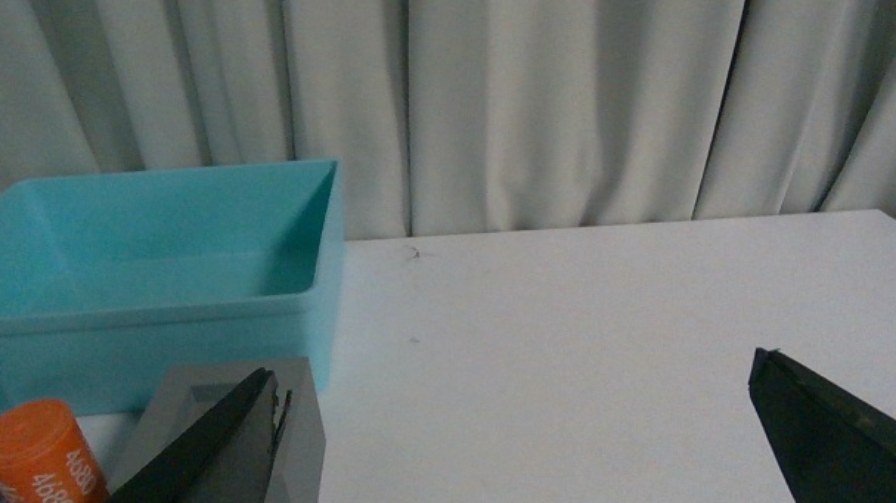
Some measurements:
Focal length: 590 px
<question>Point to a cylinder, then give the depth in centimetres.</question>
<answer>x=37, y=472, 31.9 centimetres</answer>
